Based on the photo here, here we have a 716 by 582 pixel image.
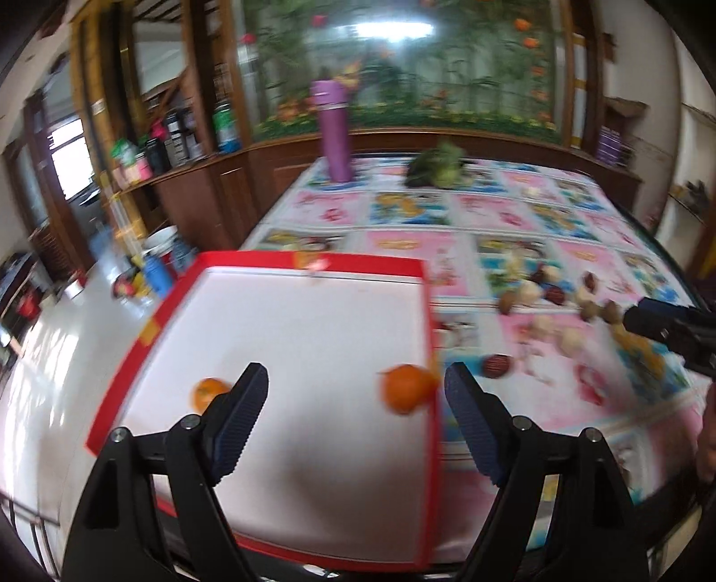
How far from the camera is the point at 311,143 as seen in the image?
3.951ft

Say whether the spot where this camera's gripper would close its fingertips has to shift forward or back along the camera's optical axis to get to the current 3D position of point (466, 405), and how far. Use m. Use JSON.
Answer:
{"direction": "back", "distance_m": 0.043}

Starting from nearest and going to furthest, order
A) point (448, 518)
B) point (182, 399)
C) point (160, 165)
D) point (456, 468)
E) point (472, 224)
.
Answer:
point (448, 518) < point (456, 468) < point (182, 399) < point (472, 224) < point (160, 165)

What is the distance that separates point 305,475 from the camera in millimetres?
146

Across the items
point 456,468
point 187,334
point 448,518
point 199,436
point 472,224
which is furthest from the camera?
point 472,224

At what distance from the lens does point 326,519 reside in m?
0.124

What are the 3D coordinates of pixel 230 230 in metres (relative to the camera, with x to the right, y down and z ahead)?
(-0.720, -0.370, 1.445)

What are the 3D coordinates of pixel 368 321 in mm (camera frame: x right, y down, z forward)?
(12, 24, 246)

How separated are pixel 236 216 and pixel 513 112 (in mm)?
1652

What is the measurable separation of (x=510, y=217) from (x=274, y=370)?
1.338ft

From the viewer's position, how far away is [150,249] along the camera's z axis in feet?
4.585

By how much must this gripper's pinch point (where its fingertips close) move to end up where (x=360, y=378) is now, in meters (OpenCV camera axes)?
(0.004, 0.028, 0.071)

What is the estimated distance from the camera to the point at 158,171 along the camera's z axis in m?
1.172

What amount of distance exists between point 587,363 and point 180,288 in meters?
0.425

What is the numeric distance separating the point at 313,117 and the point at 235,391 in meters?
1.421

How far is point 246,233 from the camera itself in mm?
1516

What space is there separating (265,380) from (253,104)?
154.7 centimetres

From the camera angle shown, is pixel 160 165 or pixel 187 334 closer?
pixel 187 334

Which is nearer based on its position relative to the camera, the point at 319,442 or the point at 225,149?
the point at 319,442

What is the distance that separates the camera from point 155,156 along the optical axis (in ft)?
3.653

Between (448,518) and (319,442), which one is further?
(319,442)

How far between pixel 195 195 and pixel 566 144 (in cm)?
208.9

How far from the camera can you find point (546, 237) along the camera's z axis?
0.337m

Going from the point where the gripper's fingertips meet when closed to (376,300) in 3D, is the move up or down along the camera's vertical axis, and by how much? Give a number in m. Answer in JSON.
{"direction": "up", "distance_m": 0.029}

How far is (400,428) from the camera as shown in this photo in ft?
0.558

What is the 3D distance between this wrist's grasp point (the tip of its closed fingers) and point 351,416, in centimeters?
6.8

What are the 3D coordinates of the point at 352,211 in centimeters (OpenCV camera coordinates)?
(-0.4, -13.2, 42.5)
